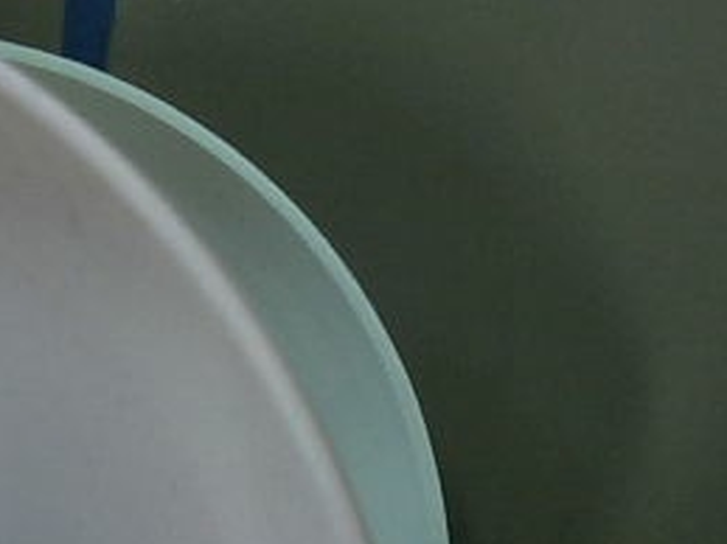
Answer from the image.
Tell me the distance between the spot at (501, 127) and the spot at (133, 236). [cm]
11.9 centimeters
From where the camera stands, is the spot at (298, 360) or the spot at (133, 236) closer?
Pretty sure it's the spot at (133, 236).
What's the depth of the spot at (248, 37) in this frame? [cm]
Roughly 25.5 centimeters from the viewpoint.
I need to know: is the spot at (332, 136) nearer the camera than the spot at (7, 152) is? (yes/no)
no
how far is the spot at (298, 360) from the spot at (248, 37) in real life
[cm]
6.6 centimeters or so.
